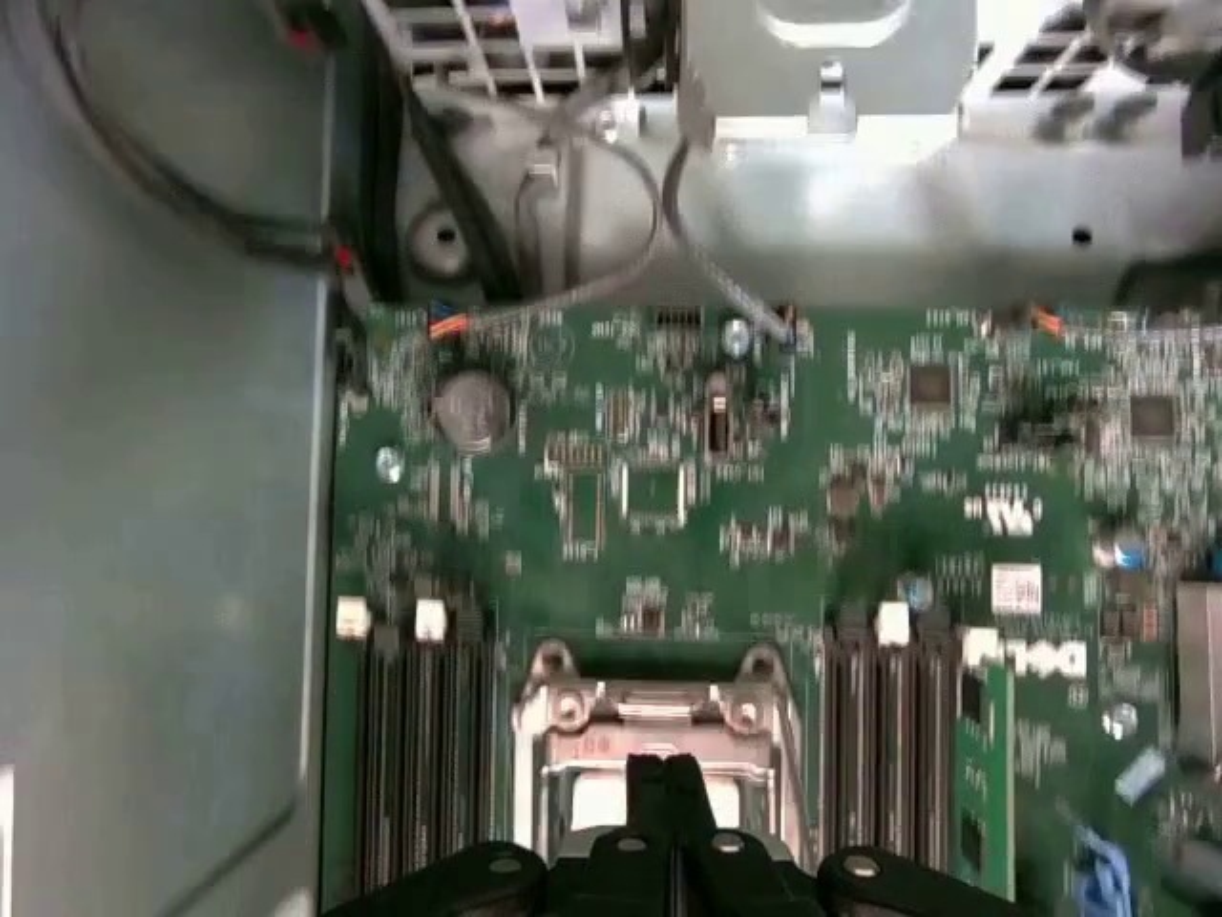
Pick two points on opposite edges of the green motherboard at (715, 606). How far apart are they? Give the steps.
True size ≈ 21.7 cm
Edge pixels: (334, 602), (1174, 612)
Size in the image = √((1174 - 334)² + (612 - 602)²) = 840 px
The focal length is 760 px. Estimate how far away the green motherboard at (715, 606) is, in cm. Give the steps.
Distance = focal length · true size / size in the image = 760 · 21.7 / 840 = 19.6 cm
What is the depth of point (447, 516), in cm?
20.8
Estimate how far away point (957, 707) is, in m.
0.19
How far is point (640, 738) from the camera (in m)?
0.20
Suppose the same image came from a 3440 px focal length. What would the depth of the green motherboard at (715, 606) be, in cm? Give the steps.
Distance = focal length · true size / size in the image = 3440 · 21.7 / 840 = 88.9 cm
